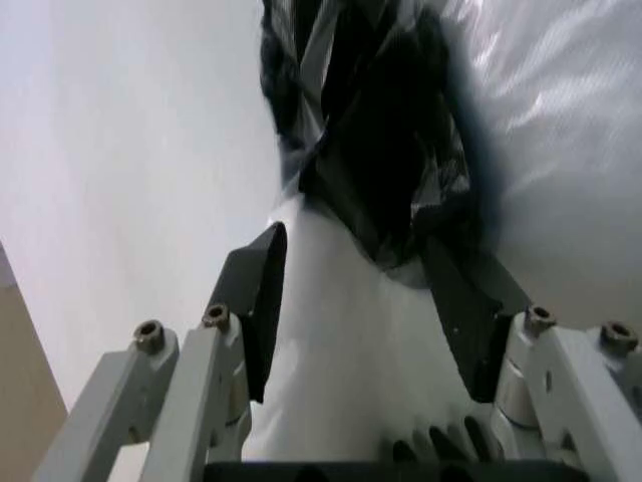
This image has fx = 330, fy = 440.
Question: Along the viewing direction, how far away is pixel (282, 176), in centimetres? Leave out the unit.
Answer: 14.8

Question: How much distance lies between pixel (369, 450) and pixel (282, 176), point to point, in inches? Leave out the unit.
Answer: 4.1

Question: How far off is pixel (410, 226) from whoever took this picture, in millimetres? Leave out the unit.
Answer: 118

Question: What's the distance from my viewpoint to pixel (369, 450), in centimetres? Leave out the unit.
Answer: 15.1

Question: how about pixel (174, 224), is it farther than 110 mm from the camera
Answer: yes

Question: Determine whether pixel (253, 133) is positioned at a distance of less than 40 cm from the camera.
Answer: yes

